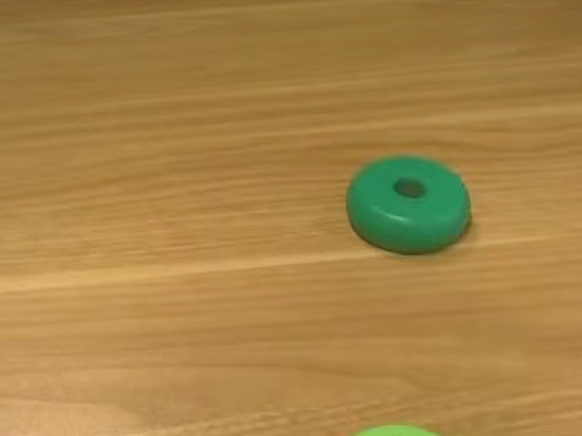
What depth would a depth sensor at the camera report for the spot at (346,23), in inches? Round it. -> roughly 20 in
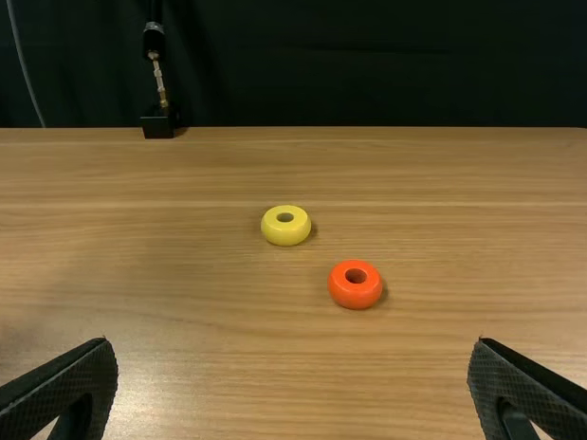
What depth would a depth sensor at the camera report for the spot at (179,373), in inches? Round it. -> roughly 10 in
